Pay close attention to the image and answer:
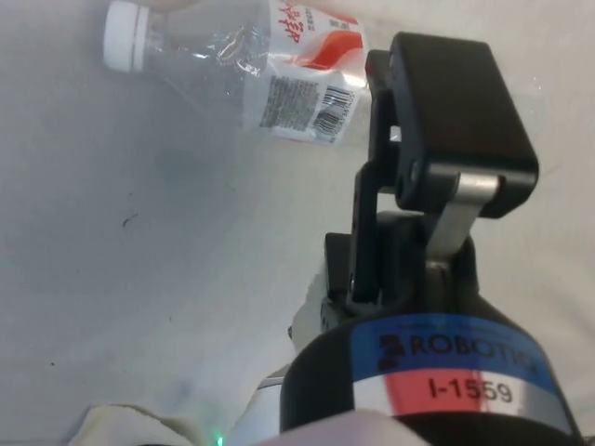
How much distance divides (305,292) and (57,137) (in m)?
0.234

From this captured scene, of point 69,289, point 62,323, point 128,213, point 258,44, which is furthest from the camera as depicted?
point 62,323

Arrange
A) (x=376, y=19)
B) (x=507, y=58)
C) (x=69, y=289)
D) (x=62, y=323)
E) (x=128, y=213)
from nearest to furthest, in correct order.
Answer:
1. (x=376, y=19)
2. (x=507, y=58)
3. (x=128, y=213)
4. (x=69, y=289)
5. (x=62, y=323)

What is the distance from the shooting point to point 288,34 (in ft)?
0.860

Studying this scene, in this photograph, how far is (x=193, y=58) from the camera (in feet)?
0.873

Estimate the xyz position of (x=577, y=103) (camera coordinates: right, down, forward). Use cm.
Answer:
(17.9, -8.4, 36.7)

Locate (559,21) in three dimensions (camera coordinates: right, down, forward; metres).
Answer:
(0.148, -0.120, 0.324)

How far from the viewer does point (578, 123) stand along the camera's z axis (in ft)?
1.244

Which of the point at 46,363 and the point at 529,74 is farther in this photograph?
the point at 46,363

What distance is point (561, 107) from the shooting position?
14.49 inches

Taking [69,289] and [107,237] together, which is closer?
[107,237]

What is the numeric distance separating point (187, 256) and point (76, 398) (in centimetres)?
25.1

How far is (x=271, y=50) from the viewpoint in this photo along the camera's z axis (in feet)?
0.854

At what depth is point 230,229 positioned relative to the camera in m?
0.424

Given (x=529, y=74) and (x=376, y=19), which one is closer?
(x=376, y=19)

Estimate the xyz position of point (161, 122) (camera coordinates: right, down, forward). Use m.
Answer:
(-0.085, -0.068, 0.349)

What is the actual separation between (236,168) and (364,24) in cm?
12.6

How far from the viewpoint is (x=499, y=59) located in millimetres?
339

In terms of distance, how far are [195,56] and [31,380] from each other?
1.387 feet

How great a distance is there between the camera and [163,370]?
0.560m

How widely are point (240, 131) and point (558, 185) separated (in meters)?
0.239

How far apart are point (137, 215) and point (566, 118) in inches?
11.79

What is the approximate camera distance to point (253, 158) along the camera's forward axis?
0.376 metres
